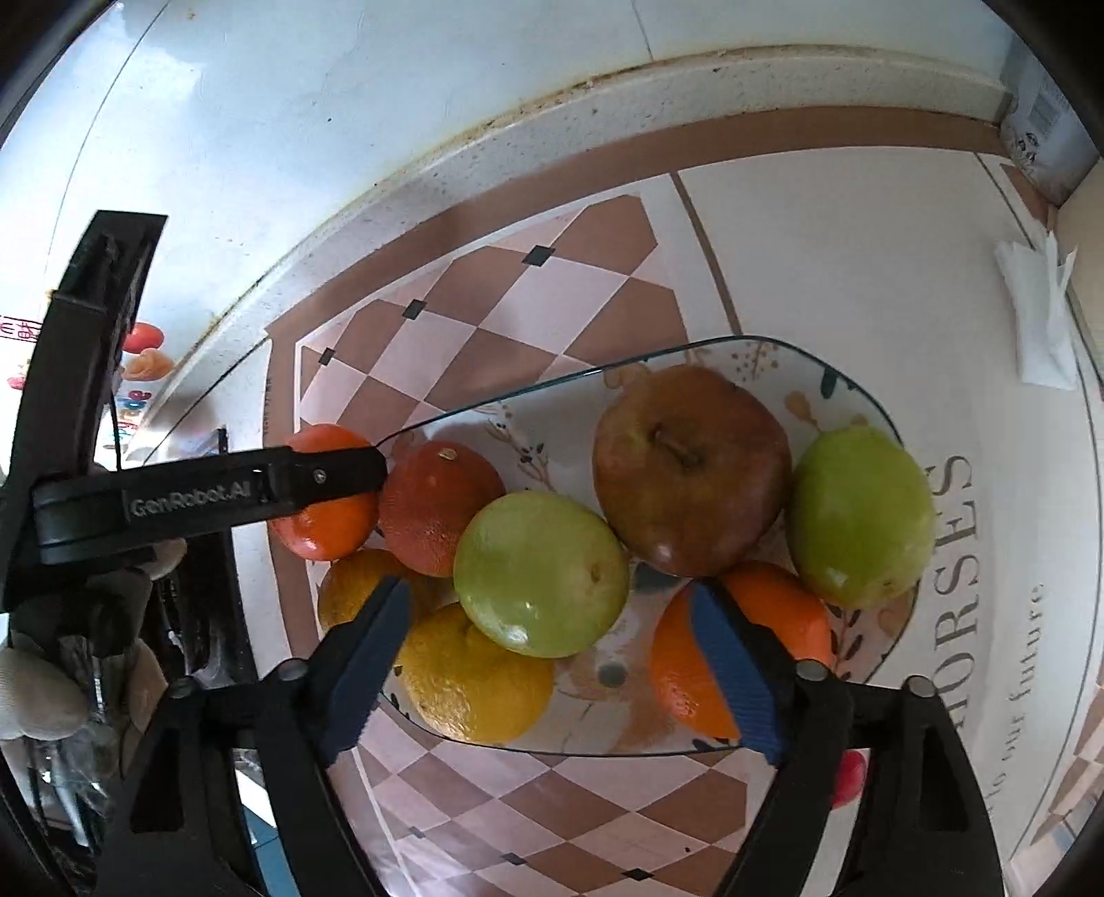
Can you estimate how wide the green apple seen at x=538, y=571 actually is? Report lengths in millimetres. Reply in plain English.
The real width of the green apple seen at x=538, y=571 is roughly 56 mm.
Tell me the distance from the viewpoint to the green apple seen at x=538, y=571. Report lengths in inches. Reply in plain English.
The z-distance from the camera to the green apple seen at x=538, y=571 is 4.8 in.
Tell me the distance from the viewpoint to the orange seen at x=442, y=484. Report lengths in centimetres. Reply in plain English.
The orange seen at x=442, y=484 is at a depth of 15.3 cm.
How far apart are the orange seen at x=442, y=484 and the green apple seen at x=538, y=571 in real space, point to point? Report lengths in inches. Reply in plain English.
In the real scene, the orange seen at x=442, y=484 and the green apple seen at x=538, y=571 are separated by 2.1 in, point to point.
